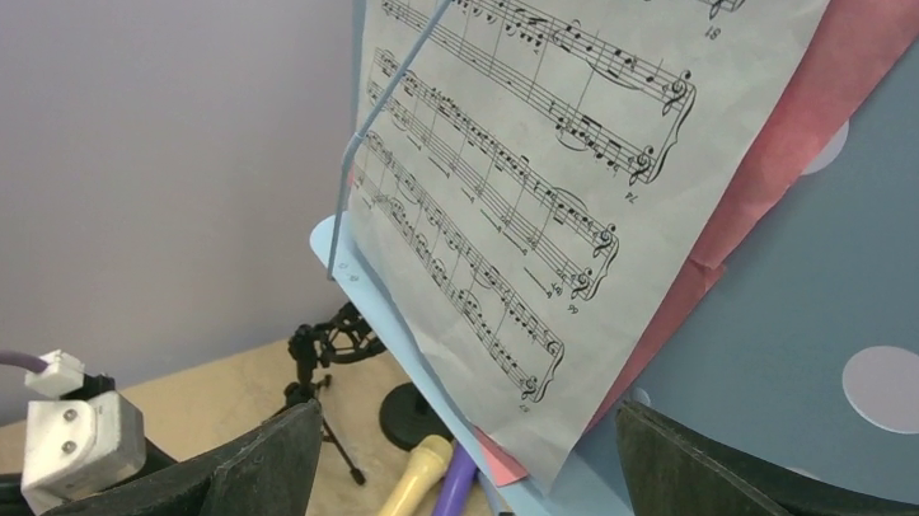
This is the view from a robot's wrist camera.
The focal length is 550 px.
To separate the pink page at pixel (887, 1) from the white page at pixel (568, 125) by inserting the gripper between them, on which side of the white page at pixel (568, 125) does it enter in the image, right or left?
right
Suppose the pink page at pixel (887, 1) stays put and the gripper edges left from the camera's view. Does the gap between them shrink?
no
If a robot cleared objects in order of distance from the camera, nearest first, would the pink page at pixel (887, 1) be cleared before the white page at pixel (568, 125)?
yes
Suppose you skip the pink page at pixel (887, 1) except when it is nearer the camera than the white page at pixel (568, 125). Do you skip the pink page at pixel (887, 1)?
no
